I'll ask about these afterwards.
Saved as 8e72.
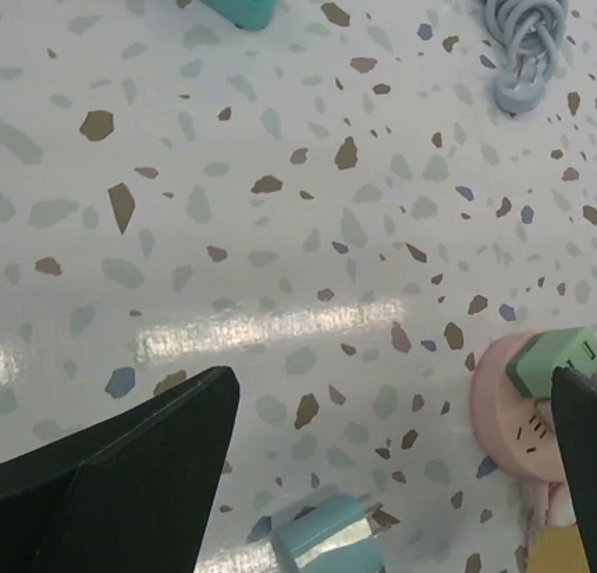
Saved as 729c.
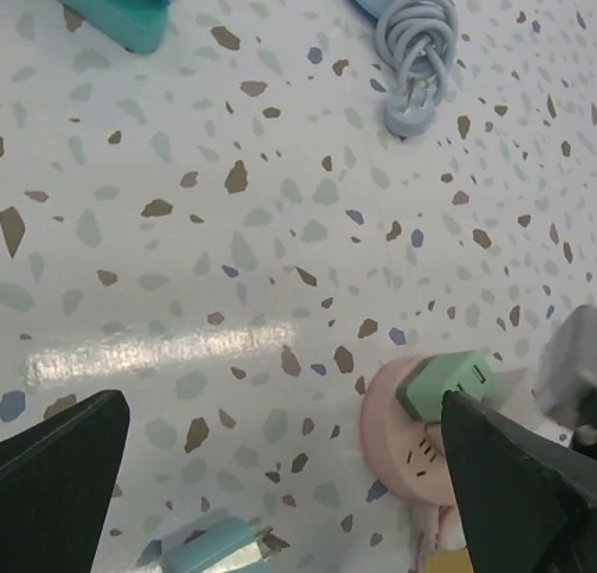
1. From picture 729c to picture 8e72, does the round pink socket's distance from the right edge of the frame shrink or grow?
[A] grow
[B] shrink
B
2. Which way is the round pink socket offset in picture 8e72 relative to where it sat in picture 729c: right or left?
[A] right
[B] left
A
